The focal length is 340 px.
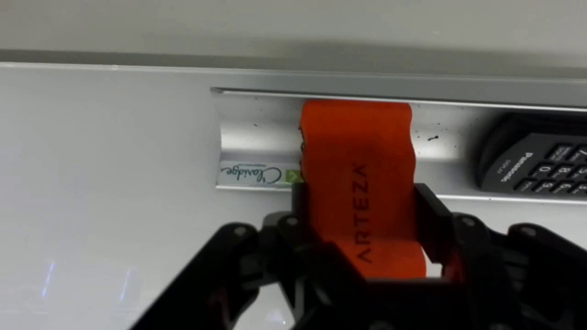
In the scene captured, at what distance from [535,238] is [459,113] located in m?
0.089

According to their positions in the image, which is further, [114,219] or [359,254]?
[114,219]

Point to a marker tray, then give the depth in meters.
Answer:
(261, 142), 0.203 meters

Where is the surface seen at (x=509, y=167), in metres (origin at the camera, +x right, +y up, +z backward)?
(0.115, -0.001, -0.182)

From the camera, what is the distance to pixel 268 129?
0.199m

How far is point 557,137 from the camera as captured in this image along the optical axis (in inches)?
6.41

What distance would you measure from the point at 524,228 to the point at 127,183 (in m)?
0.215

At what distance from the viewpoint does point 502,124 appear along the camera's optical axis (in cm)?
18.0

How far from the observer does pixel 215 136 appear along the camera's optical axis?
0.722 feet

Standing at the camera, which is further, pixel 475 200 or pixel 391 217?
pixel 475 200

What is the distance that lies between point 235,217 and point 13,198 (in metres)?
0.147

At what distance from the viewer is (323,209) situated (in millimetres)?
154

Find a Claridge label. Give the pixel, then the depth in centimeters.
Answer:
(251, 174), 20.0 centimeters

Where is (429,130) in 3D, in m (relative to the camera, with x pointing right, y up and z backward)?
(0.079, 0.021, -0.200)

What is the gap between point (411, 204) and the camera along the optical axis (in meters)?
0.155

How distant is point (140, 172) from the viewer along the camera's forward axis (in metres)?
0.219

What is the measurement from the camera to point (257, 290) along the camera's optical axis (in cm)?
12.1

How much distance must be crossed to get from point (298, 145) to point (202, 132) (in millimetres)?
66
